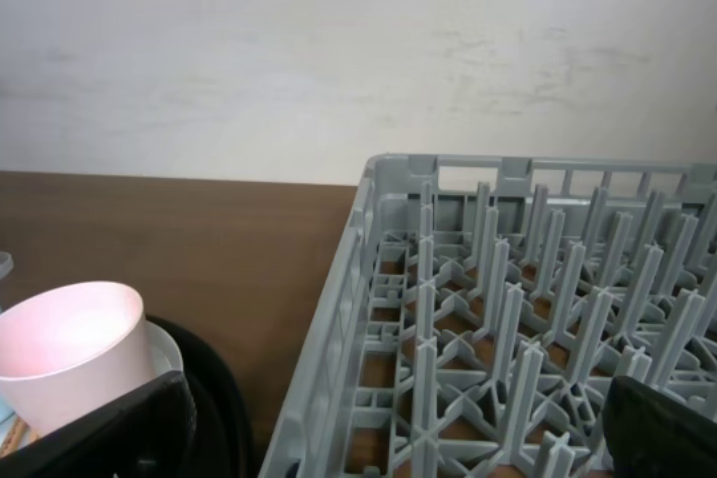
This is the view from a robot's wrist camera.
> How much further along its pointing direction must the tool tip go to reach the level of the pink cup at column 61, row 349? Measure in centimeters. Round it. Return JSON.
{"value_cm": 13}
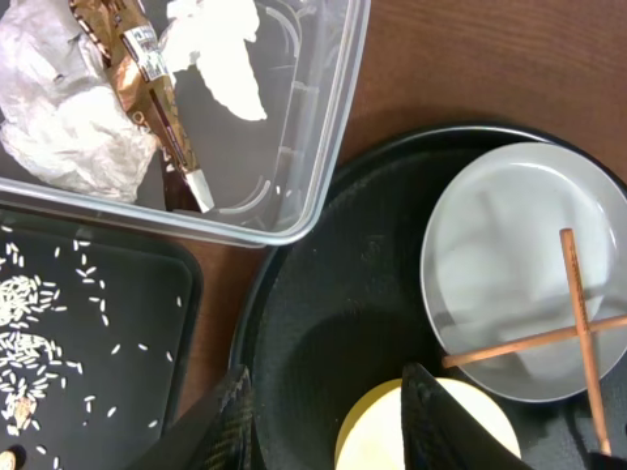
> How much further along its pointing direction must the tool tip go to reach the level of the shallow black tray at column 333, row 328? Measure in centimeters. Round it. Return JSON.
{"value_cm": 16}
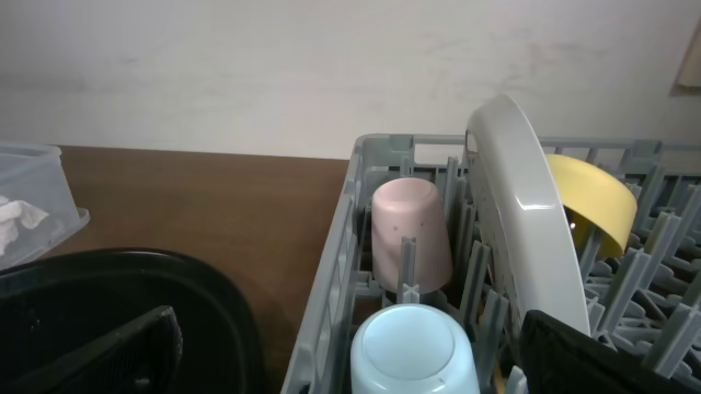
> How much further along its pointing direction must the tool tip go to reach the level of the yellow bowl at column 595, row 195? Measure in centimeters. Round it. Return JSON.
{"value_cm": 19}
